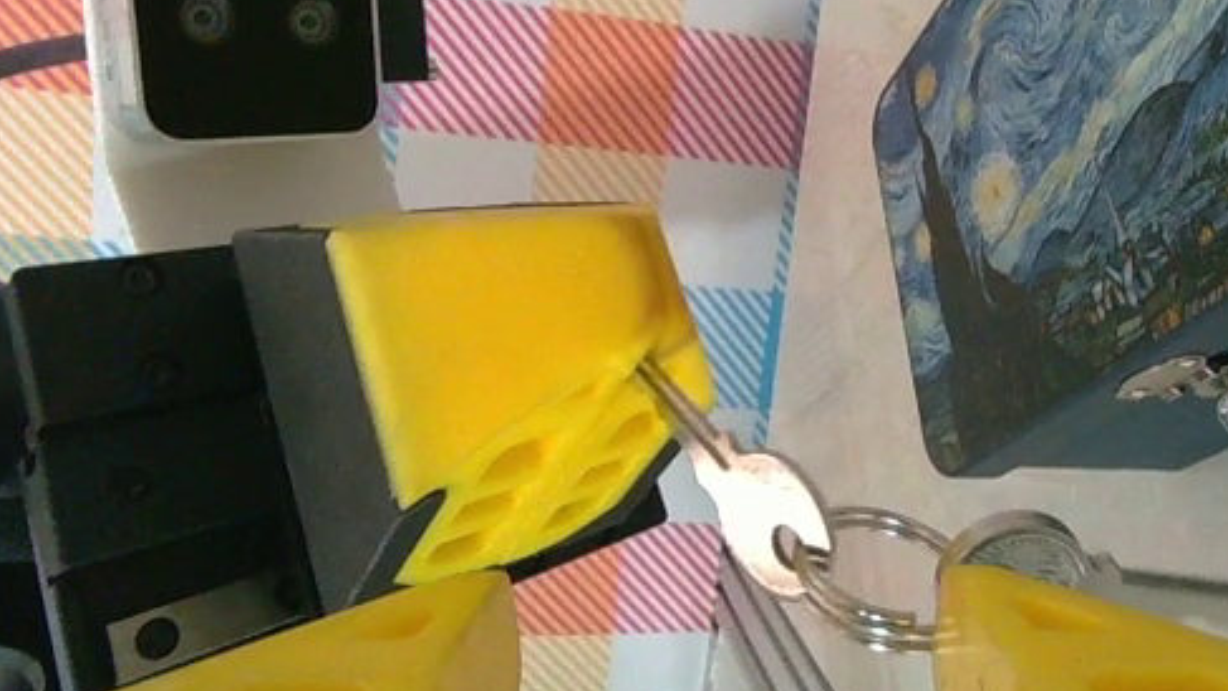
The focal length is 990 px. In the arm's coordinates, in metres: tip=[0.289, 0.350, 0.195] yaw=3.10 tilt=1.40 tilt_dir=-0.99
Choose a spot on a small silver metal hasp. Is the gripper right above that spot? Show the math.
Small silver metal hasp: pixel (1166, 379)
Going straight down, the gripper lands: right of the image
Offset right in the image ≈ -0.068 m
Offset up in the image ≈ 0.057 m
Image right, in the arm's axes = (cos(yaw), sin(yaw)) = (cos(3.10), sin(3.10)) = (-0.999, 0.042)
Image up, in the arm's axes = (-sin(yaw), cos(yaw)) = (-0.042, -0.999)
Move = offset right × image right + offset up × image up = -0.068 × (-0.999, 0.042) + 0.057 × (-0.042, -0.999) = (0.066, -0.060) m
Goal = tip + move = (0.289, 0.350) + (0.066, -0.060) = (0.355, 0.290) m
Distance to move = √(0.066² + (-0.060)²) = 0.089 m
Lined up (within 0.02 m)? 0.089 ≥ 0.02, so no
